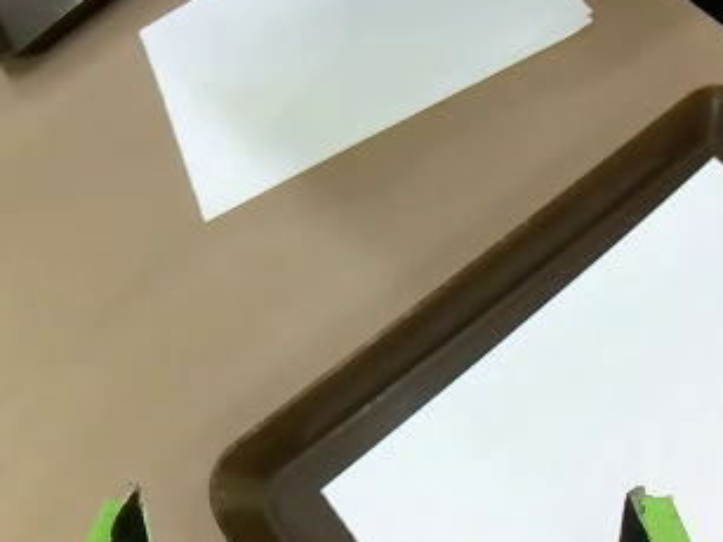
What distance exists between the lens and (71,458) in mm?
523

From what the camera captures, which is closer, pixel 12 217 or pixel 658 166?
pixel 658 166

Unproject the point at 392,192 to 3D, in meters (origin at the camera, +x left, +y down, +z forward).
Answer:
(-0.019, -0.050, 0.536)

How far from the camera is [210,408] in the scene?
20.01 inches

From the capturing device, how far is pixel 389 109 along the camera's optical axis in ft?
1.85

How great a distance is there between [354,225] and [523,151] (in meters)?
0.12

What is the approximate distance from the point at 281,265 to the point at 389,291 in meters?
0.08

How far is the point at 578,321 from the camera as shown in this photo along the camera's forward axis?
457 millimetres

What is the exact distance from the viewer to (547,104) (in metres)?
0.53

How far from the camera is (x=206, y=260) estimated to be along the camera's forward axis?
0.56 meters

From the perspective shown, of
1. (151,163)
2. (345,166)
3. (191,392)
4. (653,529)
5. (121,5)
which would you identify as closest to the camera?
(653,529)

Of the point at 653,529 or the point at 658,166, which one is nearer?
the point at 653,529

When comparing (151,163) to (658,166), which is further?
(151,163)

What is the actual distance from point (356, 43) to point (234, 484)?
0.32 meters

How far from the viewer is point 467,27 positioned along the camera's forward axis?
57.5 centimetres

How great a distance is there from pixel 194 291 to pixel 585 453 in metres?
0.27

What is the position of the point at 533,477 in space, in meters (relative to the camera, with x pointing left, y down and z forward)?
(-0.089, 0.107, 0.428)

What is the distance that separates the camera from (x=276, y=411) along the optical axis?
1.523 feet

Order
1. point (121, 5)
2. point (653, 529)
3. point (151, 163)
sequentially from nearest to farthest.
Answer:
1. point (653, 529)
2. point (151, 163)
3. point (121, 5)

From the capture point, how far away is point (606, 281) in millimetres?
461

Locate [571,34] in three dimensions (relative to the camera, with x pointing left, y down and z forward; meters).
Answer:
(-0.141, -0.160, 0.548)

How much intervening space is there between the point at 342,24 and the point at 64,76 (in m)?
0.25

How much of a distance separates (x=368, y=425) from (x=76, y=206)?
0.29 m
